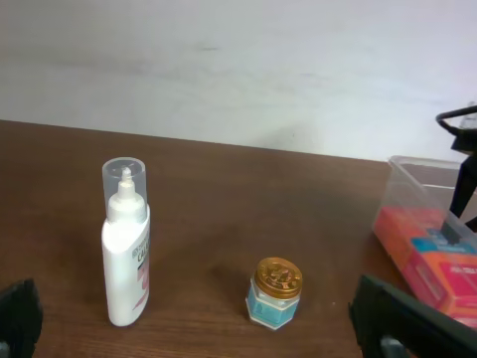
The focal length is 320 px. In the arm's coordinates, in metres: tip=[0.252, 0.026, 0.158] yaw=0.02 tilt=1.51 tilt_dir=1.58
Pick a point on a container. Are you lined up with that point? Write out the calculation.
Container: at (460, 276)
Going straight down, the gripper lands: below the image
Offset right in the image ≈ 0.254 m
Offset up in the image ≈ 0.146 m
Image right, in the arm's axes = (cos(yaw), sin(yaw)) = (cos(0.02), sin(0.02)) = (1.000, 0.020)
Image up, in the arm's axes = (-sin(yaw), cos(yaw)) = (-0.020, 1.000)
Move = offset right · image right + offset up · image up = 0.254 · (1.000, 0.020) + 0.146 · (-0.020, 1.000) = (0.251, 0.151) m
Target = tip + move = (0.252, 0.026) + (0.251, 0.151) = (0.503, 0.177) m
Distance to move = √(0.251² + 0.151²) = 0.293 m
Lined up (within 0.02 m)? 0.293 ≥ 0.02, so no
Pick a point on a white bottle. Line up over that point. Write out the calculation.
White bottle: at (126, 224)
Going straight down, the gripper lands: below the image
Offset right in the image ≈ -0.045 m
Offset up in the image ≈ 0.114 m
Image right, in the arm's axes = (cos(yaw), sin(yaw)) = (cos(0.02), sin(0.02)) = (1.000, 0.020)
Image up, in the arm's axes = (-sin(yaw), cos(yaw)) = (-0.020, 1.000)
Move = offset right · image right + offset up · image up = -0.045 · (1.000, 0.020) + 0.114 · (-0.020, 1.000) = (-0.047, 0.113) m
Target = tip + move = (0.252, 0.026) + (-0.047, 0.113) = (0.205, 0.139) m
Distance to move = √((-0.047)² + 0.113²) = 0.122 m
Lined up to begin with (within 0.02 m)? 0.122 ≥ 0.02, so no
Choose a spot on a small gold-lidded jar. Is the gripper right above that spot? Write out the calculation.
Small gold-lidded jar: at (272, 298)
Going straight down, the gripper lands: below the image
Offset right in the image ≈ 0.073 m
Offset up in the image ≈ 0.115 m
Image right, in the arm's axes = (cos(yaw), sin(yaw)) = (cos(0.02), sin(0.02)) = (1.000, 0.020)
Image up, in the arm's axes = (-sin(yaw), cos(yaw)) = (-0.020, 1.000)
Move = offset right · image right + offset up · image up = 0.073 · (1.000, 0.020) + 0.115 · (-0.020, 1.000) = (0.071, 0.116) m
Target = tip + move = (0.252, 0.026) + (0.071, 0.116) = (0.323, 0.142) m
Distance to move = √(0.071² + 0.116²) = 0.136 m
Lined up (within 0.02 m)? 0.136 ≥ 0.02, so no
